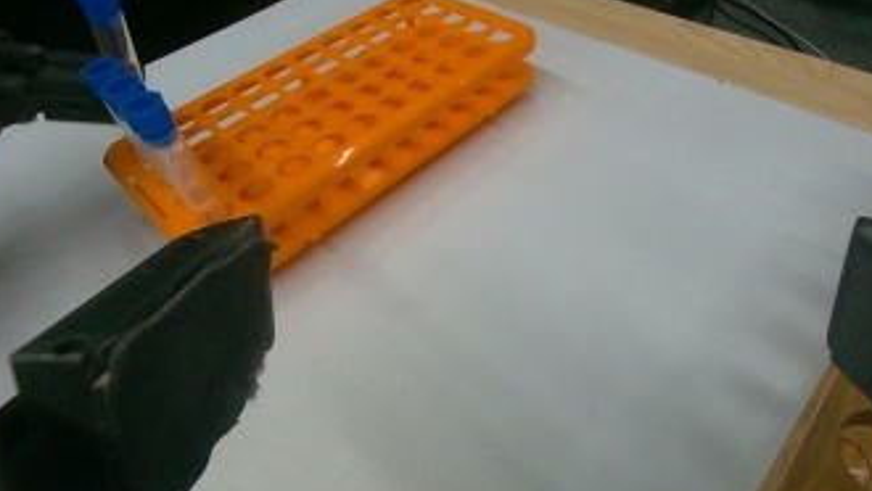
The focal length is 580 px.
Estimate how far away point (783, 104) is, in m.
0.365
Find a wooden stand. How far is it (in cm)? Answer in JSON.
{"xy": [852, 476], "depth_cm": 13.2}
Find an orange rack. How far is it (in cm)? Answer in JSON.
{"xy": [307, 133], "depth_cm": 32.6}
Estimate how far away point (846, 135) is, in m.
0.338
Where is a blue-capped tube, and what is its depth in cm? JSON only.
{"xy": [114, 40], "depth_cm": 21.4}
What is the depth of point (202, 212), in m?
0.269
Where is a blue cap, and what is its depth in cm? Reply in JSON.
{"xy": [146, 114], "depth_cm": 22.2}
